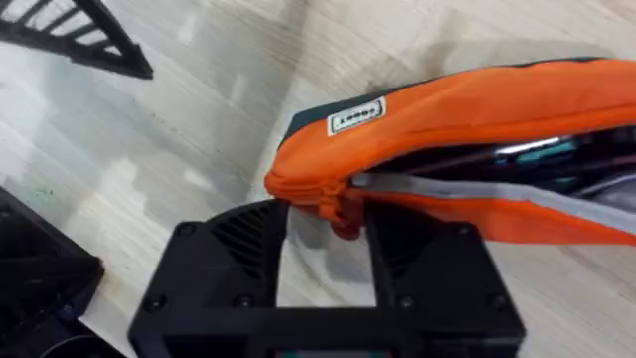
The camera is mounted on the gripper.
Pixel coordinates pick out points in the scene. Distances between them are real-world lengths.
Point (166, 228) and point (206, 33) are 164 mm apart.
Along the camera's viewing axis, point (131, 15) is 282 mm out.
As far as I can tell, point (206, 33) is 273 mm from the camera.
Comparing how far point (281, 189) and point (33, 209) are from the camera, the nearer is point (281, 189).
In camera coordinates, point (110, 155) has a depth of 310 mm.
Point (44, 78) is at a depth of 309 mm.
